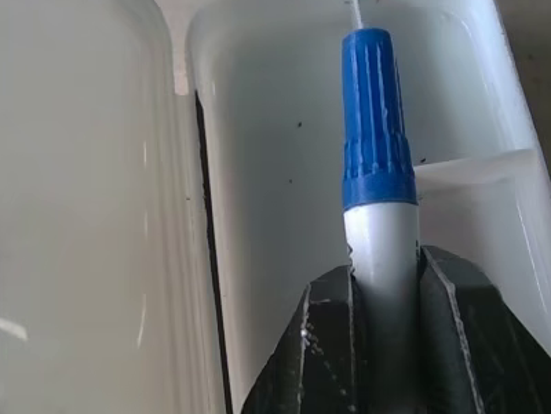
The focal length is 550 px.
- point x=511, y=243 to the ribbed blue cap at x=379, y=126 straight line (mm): 54
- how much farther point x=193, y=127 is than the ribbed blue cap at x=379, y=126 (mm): 34
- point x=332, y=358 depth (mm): 66
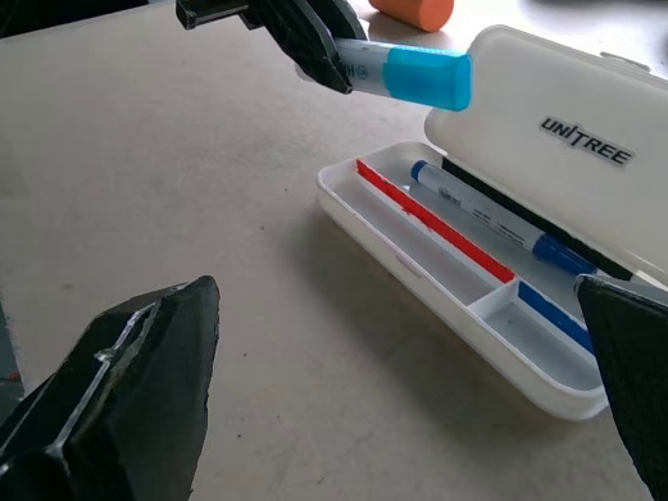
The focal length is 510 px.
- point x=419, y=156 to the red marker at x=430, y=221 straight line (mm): 67
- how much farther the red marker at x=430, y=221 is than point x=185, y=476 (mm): 205
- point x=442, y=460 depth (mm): 197
